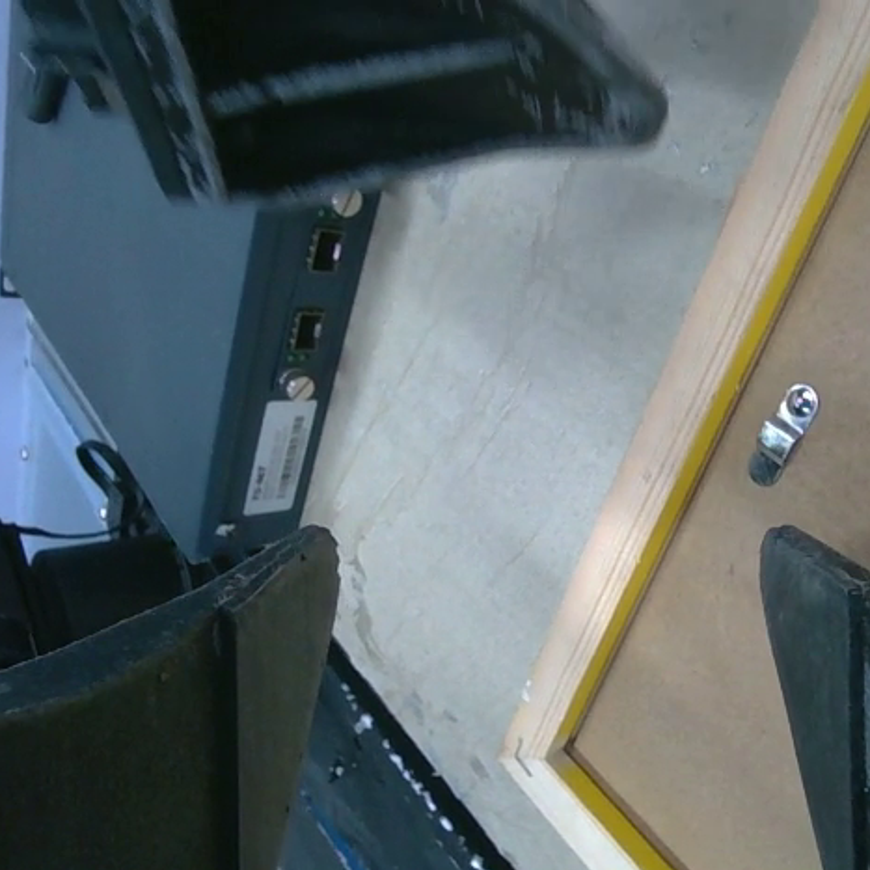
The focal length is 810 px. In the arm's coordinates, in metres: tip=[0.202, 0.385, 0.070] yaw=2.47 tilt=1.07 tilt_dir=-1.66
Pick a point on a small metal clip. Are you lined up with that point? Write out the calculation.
Small metal clip: pixel (781, 436)
Where the gripper would land if lowered vertically: (704, 516)
Gap right in the image ≈ 0.019 m
Gap up in the image ≈ 0.018 m
Image right, in the arm's axes = (cos(yaw), sin(yaw)) = (cos(2.47), sin(2.47)) = (-0.783, 0.622)
Image up, in the arm's axes = (-sin(yaw), cos(yaw)) = (-0.622, -0.783)
Move = gap right × image right + gap up × image up = 0.019 × (-0.783, 0.622) + 0.018 × (-0.622, -0.783) = (-0.026, -0.002) m
Target = tip + move = (0.202, 0.385) + (-0.026, -0.002) = (0.176, 0.383) m
Length of the move = √((-0.026)² + (-0.002)²) = 0.026 m
Lined up (within 0.02 m)? 0.026 ≥ 0.02, so no
